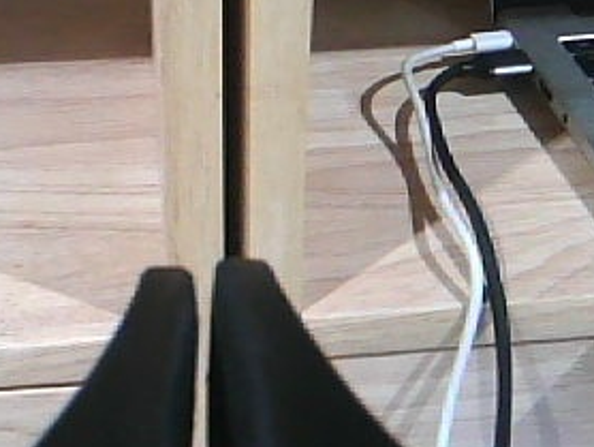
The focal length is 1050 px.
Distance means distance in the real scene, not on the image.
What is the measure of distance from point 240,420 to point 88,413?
13 millimetres

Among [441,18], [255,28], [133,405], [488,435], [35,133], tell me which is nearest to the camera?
[133,405]

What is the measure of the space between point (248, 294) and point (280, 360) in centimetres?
1.2

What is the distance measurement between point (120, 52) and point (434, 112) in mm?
144

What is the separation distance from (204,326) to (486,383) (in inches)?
7.13

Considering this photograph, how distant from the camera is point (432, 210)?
1.268 ft

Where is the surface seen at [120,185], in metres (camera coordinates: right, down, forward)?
(-0.063, -0.013, 0.377)

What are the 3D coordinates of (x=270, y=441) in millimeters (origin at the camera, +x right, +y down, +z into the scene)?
(-2, 17, 85)

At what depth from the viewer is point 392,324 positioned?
1.117ft

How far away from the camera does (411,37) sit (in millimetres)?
500

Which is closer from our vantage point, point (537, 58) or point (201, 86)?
point (201, 86)

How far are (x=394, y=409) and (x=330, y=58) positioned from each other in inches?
7.44

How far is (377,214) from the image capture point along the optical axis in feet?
1.26

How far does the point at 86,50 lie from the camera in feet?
1.53

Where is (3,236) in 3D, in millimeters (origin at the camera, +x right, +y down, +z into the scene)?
(-99, 5, 352)

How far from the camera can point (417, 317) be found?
34.2 centimetres

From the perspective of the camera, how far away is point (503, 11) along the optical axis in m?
0.48

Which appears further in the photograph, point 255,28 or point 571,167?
point 571,167

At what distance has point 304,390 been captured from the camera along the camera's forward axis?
3.62 inches

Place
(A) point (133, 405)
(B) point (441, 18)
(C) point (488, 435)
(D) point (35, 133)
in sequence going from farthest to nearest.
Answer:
(B) point (441, 18), (D) point (35, 133), (C) point (488, 435), (A) point (133, 405)

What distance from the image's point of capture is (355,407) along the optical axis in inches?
3.24

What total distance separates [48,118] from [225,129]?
0.17 m
